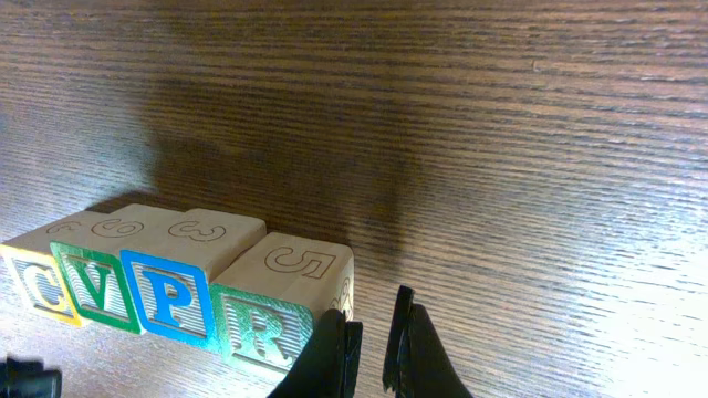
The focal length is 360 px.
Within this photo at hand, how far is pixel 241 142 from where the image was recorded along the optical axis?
111 mm

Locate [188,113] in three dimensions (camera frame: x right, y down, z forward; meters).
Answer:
(-0.051, -0.027, 0.113)

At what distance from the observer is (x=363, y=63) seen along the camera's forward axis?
0.296 feet

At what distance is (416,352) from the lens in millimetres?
67

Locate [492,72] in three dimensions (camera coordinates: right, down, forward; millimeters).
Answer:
(32, -29, 81)

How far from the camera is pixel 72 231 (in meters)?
0.12

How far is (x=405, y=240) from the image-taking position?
105mm

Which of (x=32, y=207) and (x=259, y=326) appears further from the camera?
(x=32, y=207)

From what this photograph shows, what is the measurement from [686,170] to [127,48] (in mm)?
152

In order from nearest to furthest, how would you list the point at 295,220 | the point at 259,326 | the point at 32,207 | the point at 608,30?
the point at 608,30 < the point at 259,326 < the point at 295,220 < the point at 32,207

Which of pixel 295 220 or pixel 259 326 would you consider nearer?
pixel 259 326

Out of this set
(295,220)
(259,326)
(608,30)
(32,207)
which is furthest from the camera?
(32,207)

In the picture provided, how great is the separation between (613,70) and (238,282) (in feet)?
0.33

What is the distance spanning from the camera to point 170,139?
0.12 m

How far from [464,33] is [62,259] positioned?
133mm

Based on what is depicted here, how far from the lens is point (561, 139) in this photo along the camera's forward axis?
0.08 m

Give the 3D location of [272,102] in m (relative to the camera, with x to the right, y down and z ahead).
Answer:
(-0.022, -0.027, 0.102)

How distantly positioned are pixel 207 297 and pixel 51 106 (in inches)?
4.04

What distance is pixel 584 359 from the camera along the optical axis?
3.93 inches

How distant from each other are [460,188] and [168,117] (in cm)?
9.4

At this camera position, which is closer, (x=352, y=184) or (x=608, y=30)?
(x=608, y=30)

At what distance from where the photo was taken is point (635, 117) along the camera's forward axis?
0.07 metres

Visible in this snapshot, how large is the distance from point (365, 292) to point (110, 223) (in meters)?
0.09
